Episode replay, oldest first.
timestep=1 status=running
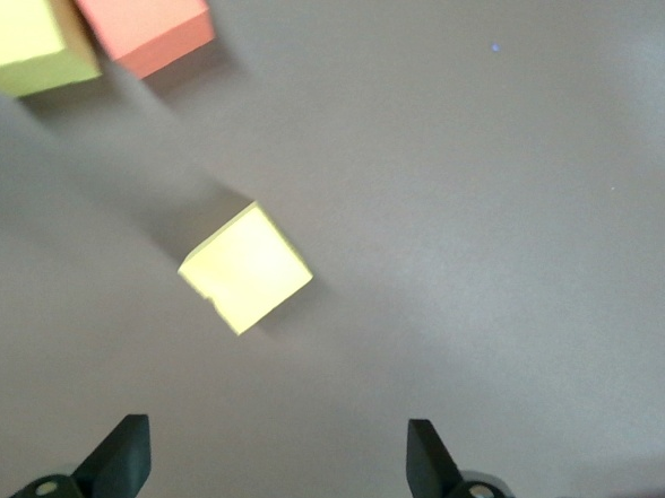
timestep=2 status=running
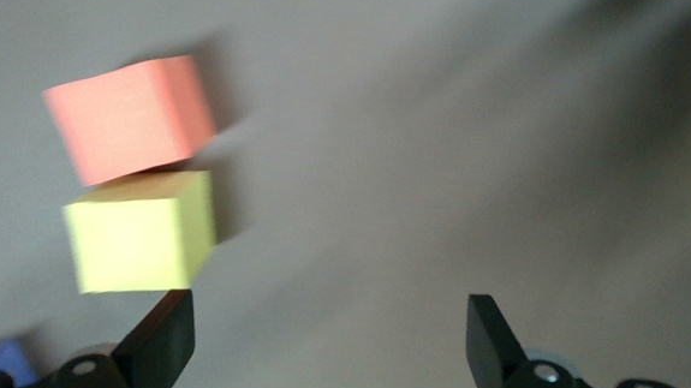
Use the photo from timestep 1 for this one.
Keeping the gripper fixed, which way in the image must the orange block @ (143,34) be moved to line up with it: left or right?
right
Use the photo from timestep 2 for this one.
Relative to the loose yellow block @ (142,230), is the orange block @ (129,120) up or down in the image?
up
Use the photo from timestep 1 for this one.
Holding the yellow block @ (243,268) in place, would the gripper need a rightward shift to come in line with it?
no
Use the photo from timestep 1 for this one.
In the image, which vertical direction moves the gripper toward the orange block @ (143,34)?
up
